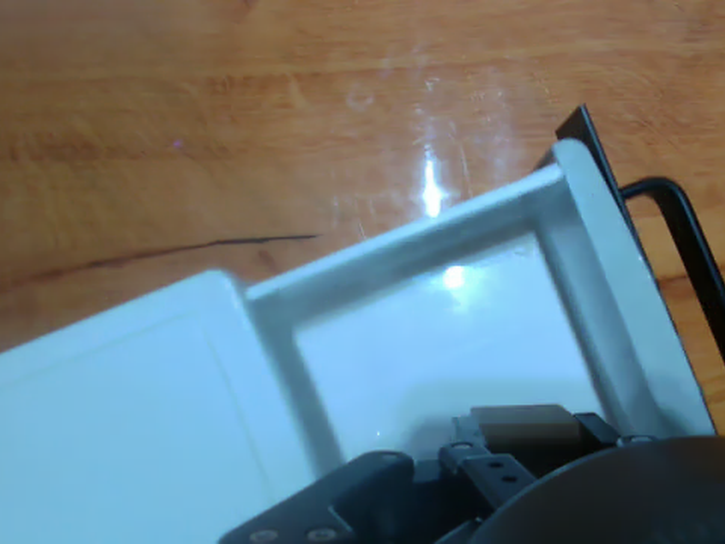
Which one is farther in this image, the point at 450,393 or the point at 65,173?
the point at 65,173

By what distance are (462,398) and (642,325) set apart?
0.107 m

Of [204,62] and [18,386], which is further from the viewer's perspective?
[204,62]

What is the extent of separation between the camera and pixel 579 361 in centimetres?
30.8

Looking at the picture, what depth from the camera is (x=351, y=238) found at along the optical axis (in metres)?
0.429

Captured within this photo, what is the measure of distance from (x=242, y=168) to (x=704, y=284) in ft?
0.934

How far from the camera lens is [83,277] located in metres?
0.446

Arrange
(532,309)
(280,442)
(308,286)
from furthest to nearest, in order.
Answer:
(532,309) > (308,286) > (280,442)

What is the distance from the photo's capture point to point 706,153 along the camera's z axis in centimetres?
40.8

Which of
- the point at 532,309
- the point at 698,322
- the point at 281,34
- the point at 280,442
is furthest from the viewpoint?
the point at 281,34

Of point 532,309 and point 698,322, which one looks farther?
point 698,322

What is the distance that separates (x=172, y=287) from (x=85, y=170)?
0.835 feet

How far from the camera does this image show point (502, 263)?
1.034ft

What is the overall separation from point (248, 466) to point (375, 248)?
8.3 cm

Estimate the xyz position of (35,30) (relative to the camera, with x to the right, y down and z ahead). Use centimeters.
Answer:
(-20.9, -15.4, 45.5)

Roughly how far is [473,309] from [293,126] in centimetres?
18.8

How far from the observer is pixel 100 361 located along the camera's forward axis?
0.762 feet

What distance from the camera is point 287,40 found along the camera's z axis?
0.439m

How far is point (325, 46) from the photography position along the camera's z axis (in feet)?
1.430

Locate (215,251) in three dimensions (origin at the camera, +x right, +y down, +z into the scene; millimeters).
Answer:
(-92, -13, 437)

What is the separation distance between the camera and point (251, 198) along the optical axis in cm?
43.6

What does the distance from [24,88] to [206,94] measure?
117 millimetres

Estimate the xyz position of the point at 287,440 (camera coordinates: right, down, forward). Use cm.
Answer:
(-2.4, 5.5, 22.5)
